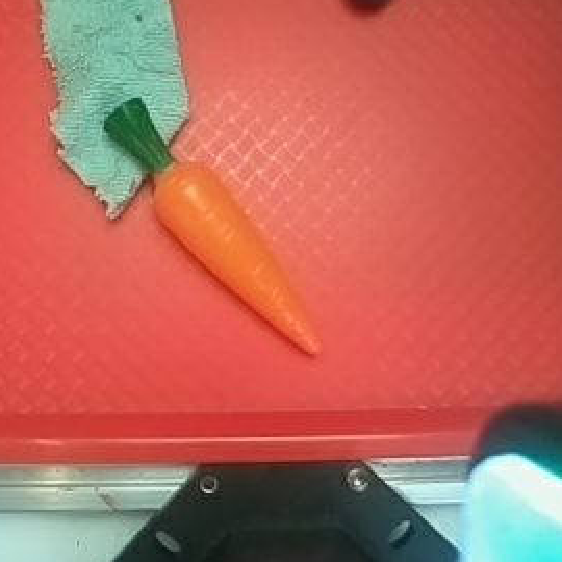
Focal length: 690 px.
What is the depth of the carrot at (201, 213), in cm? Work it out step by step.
Real size: about 12.8 cm
Edge pixels: (114, 109), (317, 352)
Size in the image = sqrt((317 - 114)^2 + (352 - 109)^2) = 317 px
Depth = focal length * real size / size in the image = 690 * 12.8 / 317 = 27.9 cm
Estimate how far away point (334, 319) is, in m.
0.294
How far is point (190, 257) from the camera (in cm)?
29.4
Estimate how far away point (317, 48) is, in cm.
30.3
